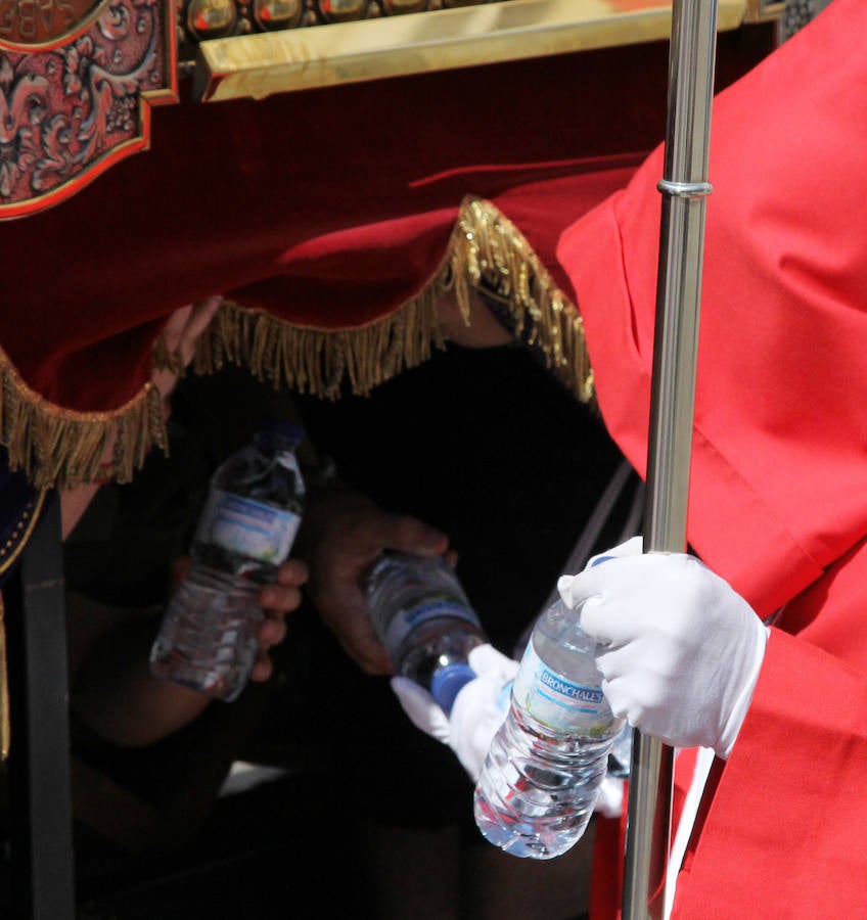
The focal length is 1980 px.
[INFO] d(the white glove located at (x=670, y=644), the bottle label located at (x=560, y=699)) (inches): 4
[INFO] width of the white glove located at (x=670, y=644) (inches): 4
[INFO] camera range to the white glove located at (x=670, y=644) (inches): 44
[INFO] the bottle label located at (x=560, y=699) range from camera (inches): 46
